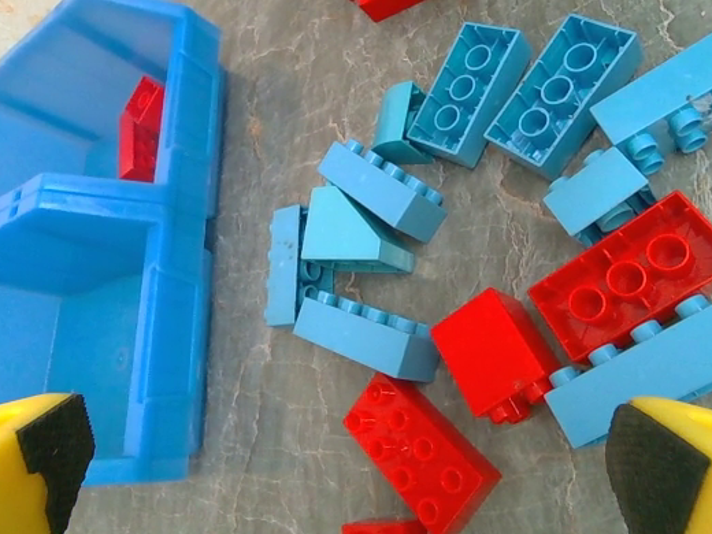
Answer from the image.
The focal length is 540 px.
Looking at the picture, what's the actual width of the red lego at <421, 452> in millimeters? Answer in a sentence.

It measures about 35 mm.

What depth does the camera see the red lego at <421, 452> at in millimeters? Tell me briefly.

Estimated at 218 mm.

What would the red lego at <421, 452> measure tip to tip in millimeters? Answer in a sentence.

It's 65 mm long.

